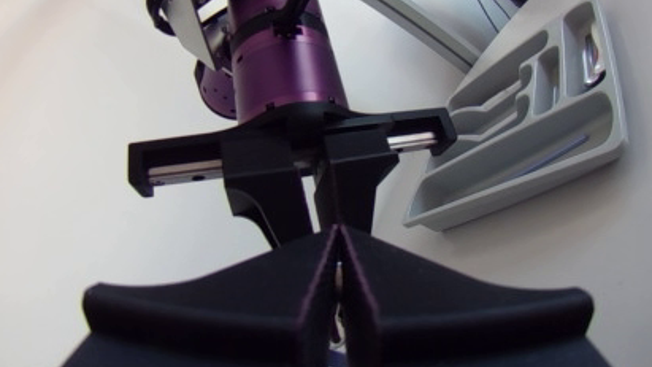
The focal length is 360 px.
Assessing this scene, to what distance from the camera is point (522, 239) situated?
1.137 feet

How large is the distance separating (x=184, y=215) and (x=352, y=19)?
30.09 inches

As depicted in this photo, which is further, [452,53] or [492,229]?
[452,53]

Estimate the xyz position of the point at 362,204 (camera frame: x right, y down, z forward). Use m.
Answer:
(0.016, 0.009, 0.154)

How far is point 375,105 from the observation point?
0.97 m

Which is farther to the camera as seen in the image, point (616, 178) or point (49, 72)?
point (49, 72)

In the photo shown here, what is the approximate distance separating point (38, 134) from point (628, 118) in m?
1.05

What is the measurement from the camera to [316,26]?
16.9 centimetres

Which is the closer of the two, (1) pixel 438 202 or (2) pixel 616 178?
(2) pixel 616 178

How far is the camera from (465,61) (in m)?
0.82

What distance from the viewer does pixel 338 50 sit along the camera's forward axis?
38.80 inches

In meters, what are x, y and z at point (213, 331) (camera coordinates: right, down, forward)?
(-0.014, 0.018, 0.040)

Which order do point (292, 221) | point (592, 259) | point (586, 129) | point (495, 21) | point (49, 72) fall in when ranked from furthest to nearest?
point (495, 21)
point (49, 72)
point (586, 129)
point (592, 259)
point (292, 221)

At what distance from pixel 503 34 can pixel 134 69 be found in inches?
34.97

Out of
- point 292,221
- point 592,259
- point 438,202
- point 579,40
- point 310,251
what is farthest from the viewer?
point 438,202

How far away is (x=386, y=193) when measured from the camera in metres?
0.89

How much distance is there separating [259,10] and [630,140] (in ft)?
1.10

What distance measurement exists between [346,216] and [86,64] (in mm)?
894

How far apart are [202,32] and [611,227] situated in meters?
0.35

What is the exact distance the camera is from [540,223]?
1.087ft

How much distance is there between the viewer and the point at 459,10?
4.064ft

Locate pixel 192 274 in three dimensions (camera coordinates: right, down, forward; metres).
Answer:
(-0.271, 0.190, 0.689)

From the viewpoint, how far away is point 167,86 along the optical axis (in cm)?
78.7
